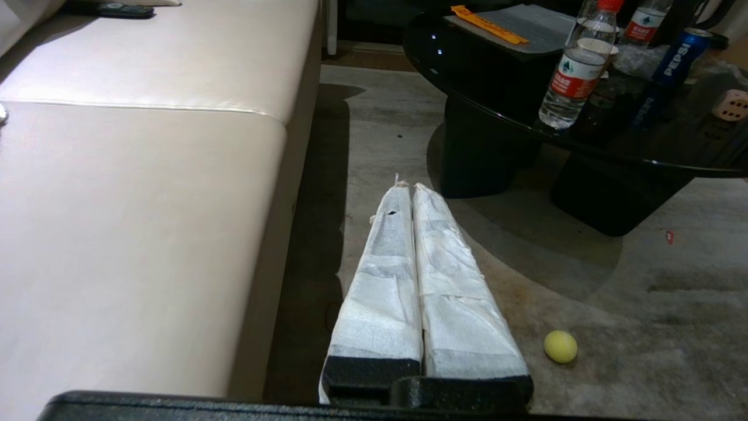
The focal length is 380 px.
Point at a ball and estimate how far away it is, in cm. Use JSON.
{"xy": [561, 346], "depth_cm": 79.5}
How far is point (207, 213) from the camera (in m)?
0.449
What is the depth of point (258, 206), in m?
0.477
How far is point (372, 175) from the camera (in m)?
1.235
